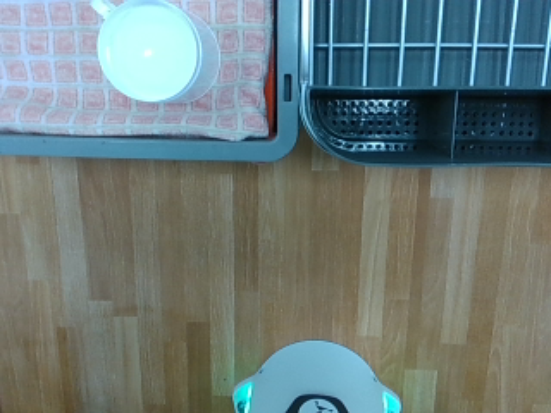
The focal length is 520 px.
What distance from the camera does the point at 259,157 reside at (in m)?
0.412

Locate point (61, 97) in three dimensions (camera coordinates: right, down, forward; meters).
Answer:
(-0.183, -0.089, 0.435)

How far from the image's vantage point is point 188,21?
0.344m

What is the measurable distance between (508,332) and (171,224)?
378mm

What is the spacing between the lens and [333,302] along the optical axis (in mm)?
570

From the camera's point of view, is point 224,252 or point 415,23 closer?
point 415,23

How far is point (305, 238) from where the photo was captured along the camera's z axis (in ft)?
1.813

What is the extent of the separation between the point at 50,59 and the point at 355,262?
34.3cm

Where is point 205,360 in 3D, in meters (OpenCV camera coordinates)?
(-0.089, 0.175, 0.597)

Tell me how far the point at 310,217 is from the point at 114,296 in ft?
0.770

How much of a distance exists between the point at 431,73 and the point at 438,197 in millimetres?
130

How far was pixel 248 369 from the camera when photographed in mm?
597

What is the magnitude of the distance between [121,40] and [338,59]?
200 millimetres

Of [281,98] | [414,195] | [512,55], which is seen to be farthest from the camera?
[414,195]

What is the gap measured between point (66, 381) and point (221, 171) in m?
0.313

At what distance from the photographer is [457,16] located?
0.456 metres

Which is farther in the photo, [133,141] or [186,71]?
[133,141]

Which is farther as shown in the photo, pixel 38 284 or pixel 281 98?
pixel 38 284

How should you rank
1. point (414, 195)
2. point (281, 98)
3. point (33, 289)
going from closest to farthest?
point (281, 98), point (414, 195), point (33, 289)

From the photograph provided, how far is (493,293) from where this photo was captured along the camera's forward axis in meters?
0.557

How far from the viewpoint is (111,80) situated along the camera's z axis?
13.62 inches

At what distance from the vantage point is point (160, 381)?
0.607 metres

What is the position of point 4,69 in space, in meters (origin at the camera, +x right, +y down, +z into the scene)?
(-0.231, -0.112, 0.436)
